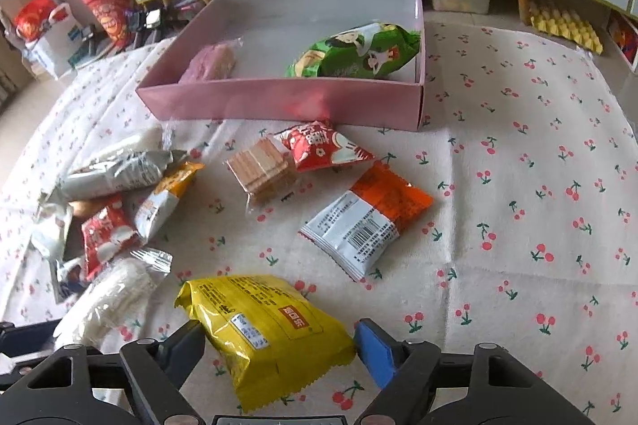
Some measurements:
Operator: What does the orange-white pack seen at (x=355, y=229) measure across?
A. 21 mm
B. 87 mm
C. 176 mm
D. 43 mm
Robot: D
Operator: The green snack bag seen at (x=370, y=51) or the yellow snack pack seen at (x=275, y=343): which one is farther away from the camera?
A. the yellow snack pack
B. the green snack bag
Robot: B
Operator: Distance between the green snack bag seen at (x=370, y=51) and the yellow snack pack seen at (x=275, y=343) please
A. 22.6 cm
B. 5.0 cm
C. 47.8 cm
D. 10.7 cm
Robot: A
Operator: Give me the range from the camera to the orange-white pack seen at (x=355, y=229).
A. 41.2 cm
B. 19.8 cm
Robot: B
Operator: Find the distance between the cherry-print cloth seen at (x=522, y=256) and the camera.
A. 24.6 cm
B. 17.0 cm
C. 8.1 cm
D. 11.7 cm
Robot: B
